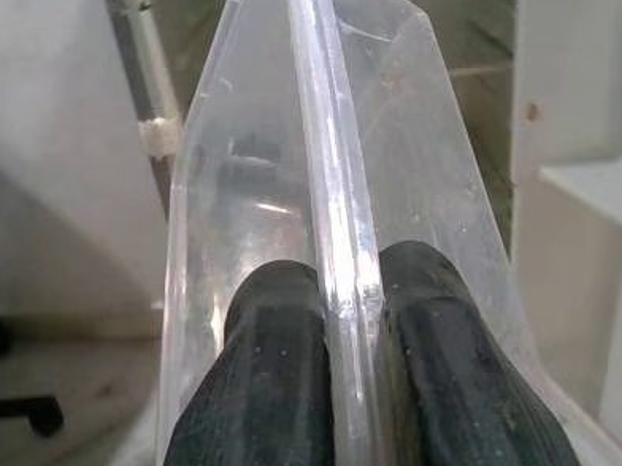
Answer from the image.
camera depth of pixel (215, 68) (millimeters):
178
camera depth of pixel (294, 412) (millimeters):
61
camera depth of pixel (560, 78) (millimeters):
512
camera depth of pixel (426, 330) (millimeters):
70
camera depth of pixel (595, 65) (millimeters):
506
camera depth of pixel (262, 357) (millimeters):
66
